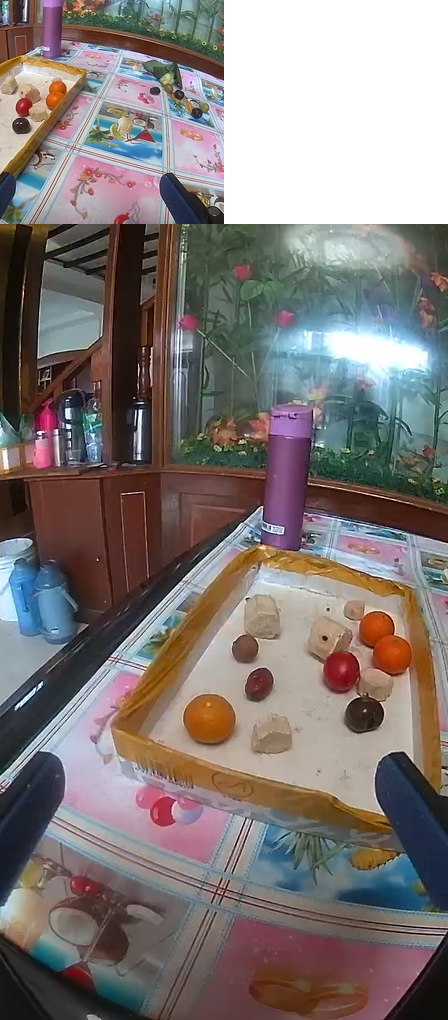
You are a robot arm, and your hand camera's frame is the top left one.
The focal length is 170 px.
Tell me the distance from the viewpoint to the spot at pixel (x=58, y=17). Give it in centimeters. 46.3 centimeters
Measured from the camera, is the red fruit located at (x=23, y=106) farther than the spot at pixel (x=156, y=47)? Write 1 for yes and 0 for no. 0
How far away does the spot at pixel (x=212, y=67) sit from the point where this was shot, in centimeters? 122.2 centimeters
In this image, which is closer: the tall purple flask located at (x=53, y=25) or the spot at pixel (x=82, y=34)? the tall purple flask located at (x=53, y=25)
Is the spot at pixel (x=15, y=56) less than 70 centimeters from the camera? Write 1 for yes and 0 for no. 0
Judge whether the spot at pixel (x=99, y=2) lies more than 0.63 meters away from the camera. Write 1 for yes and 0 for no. 1
